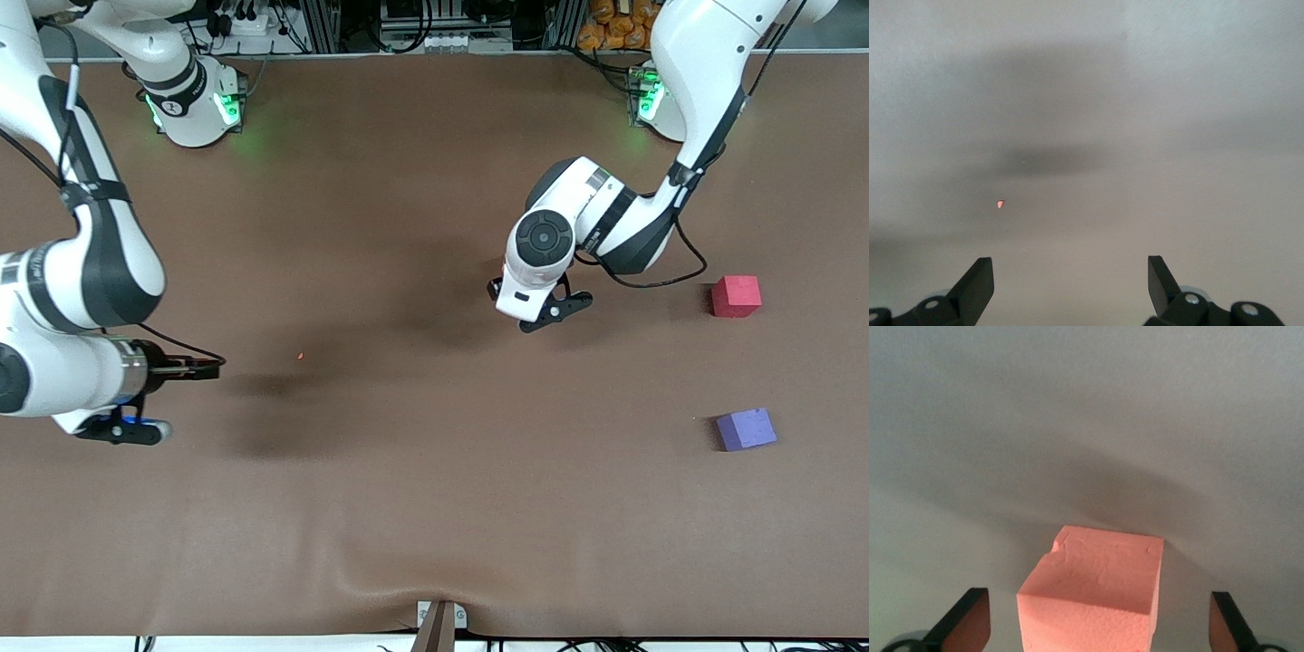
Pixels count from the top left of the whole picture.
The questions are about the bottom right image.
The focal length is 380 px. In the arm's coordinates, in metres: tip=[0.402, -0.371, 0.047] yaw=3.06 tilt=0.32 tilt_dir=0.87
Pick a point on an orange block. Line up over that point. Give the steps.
Orange block: at (1092, 621)
Going straight down, the gripper lands at: (1099, 612)
Gap right in the image: about -0.001 m
Gap up in the image: about 0.002 m
Image right, in the arm's axes = (cos(yaw), sin(yaw)) = (cos(3.06), sin(3.06)) = (-0.997, 0.082)
Image up, in the arm's axes = (-sin(yaw), cos(yaw)) = (-0.082, -0.997)
Move = gap right * image right + gap up * image up = -0.001 * (-0.997, 0.082) + 0.002 * (-0.082, -0.997) = (0.001, -0.002) m
New position = tip + move = (0.402, -0.371) + (0.001, -0.002) = (0.403, -0.373) m
Length of the move = sqrt(0.001^2 + (-0.002)^2) = 0.002 m
Lined up already (within 0.02 m)? 0.002 < 0.02, so yes
